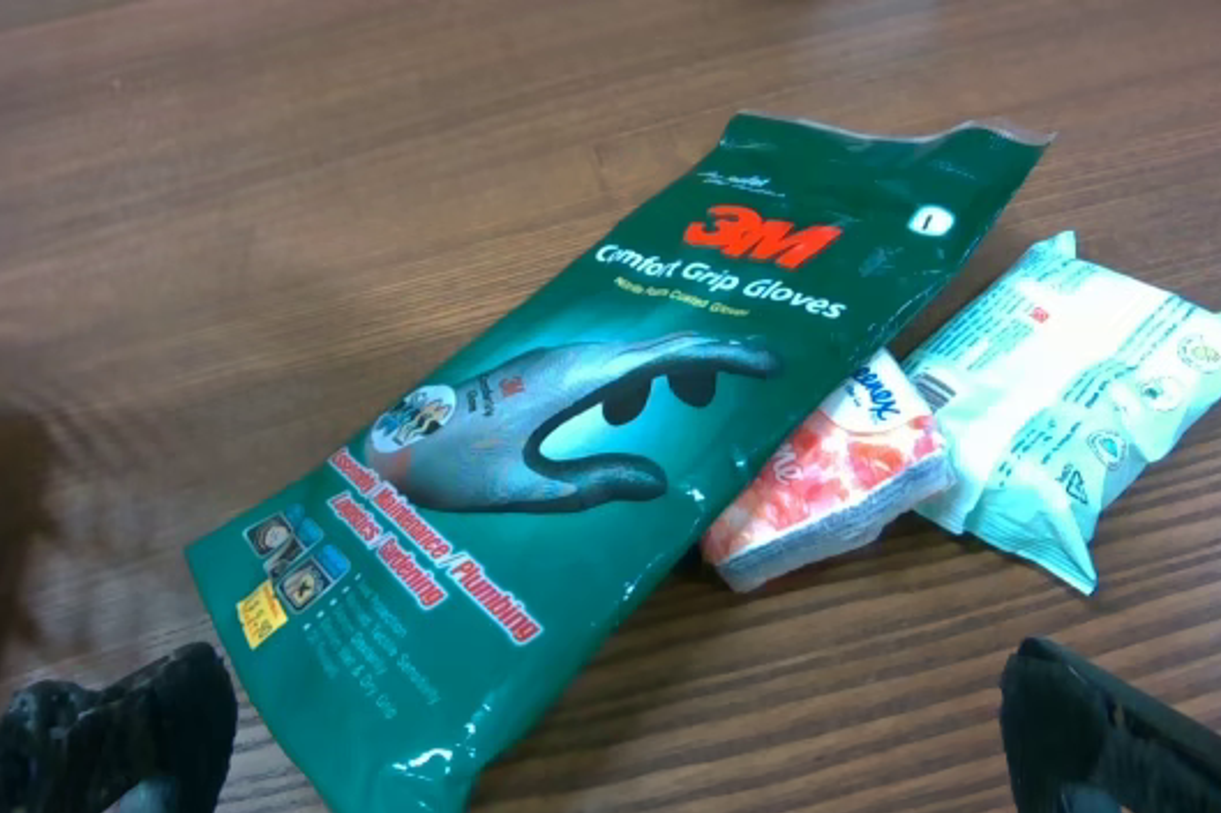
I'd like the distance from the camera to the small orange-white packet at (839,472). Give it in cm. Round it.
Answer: Roughly 20 cm.
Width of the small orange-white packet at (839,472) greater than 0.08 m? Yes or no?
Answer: No.
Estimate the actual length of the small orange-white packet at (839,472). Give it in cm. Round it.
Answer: I'd guess 7 cm.
